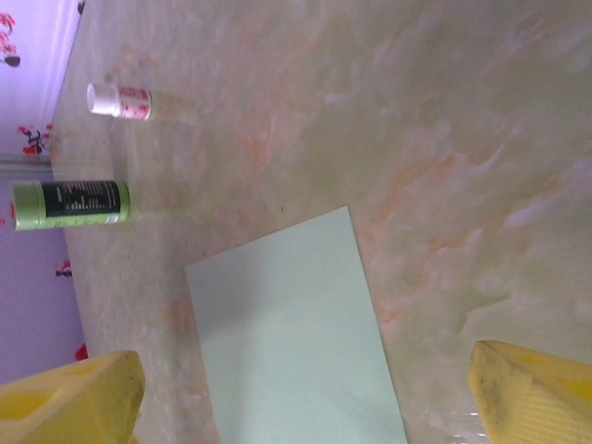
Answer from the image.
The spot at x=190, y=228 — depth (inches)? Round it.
It's roughly 13 inches from the lens.
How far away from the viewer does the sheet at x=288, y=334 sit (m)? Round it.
0.23 metres or so.
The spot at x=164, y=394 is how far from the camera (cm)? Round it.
About 39 centimetres from the camera.
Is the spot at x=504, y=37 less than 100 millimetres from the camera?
Nope
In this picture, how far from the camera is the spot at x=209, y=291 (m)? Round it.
Close to 0.30 metres.
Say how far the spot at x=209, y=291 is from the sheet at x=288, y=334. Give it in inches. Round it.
Straight line: 4 inches.
